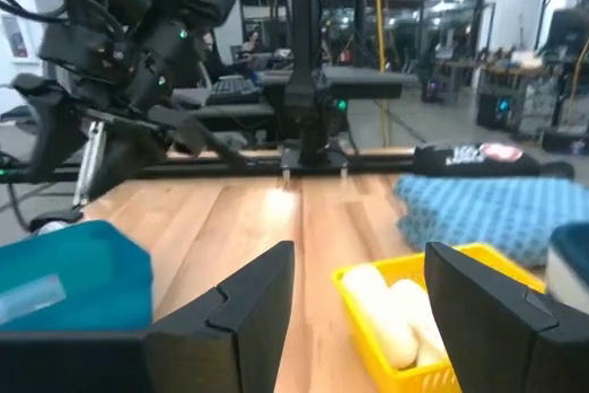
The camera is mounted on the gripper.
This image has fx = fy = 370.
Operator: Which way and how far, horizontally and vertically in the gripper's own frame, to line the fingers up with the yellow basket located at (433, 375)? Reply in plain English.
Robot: Aligning the claw with the yellow basket located at (433, 375) in gripper coordinates takes 0.051 metres to the right and 0.125 metres down.
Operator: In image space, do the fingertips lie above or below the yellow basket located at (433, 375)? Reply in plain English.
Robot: In the image, the fingertips are above the yellow basket located at (433, 375).
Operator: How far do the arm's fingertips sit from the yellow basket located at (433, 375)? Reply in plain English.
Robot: Right now, the yellow basket is 0.152 metres from the gripper tips.
